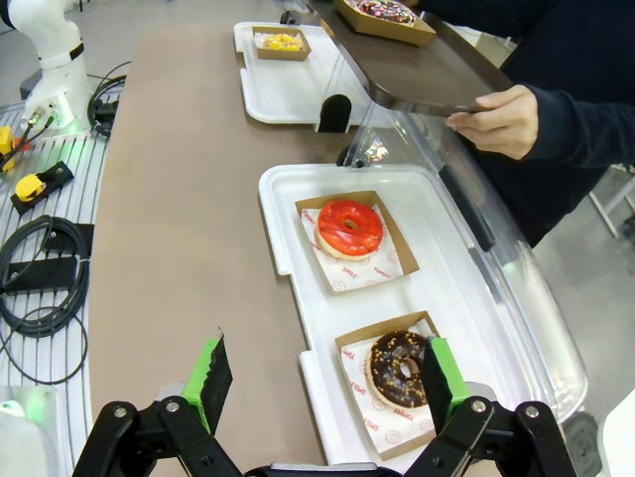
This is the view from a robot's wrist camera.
If I'm looking through this camera, how far away is the chocolate donut @ (400, 348) in inches?
Answer: 15.4
I need the width of the red-glazed donut @ (349, 226). (in inches)
Answer: 3.4
Please determine how far apart the chocolate donut @ (400, 348) and the red-glazed donut @ (349, 226) are. (in inches)
Answer: 6.9
Give me the range from the camera to the red-glazed donut @ (349, 226). (in inches)
Answer: 18.7
